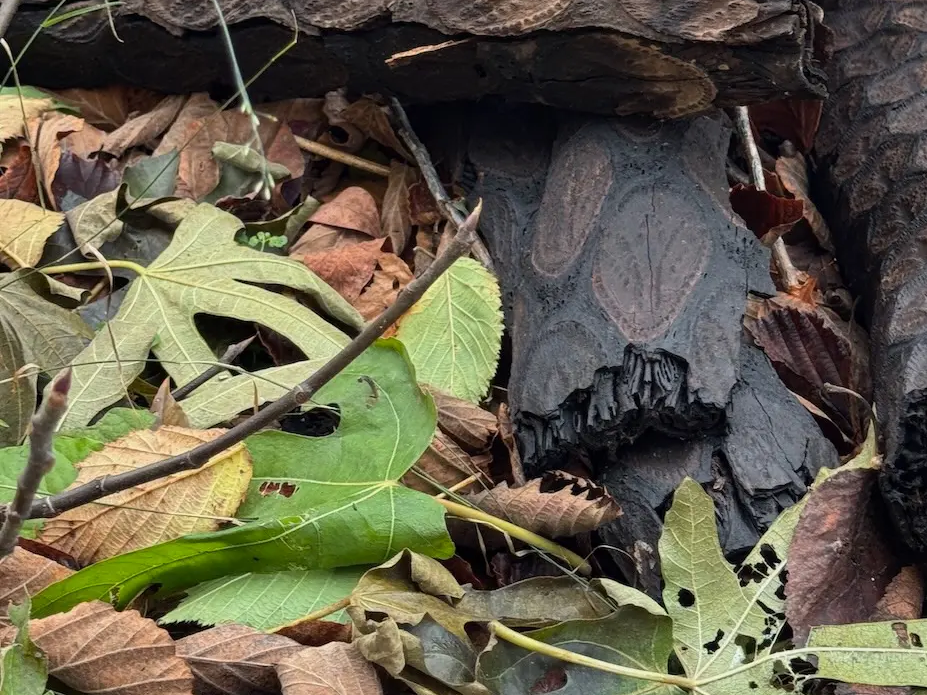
### Width across the fallen branch at (269, 408), please. (Unit: mm)
7 millimetres.

### Report the depth value at the fallen branch at (269, 408). (Unit: mm)
603 millimetres.

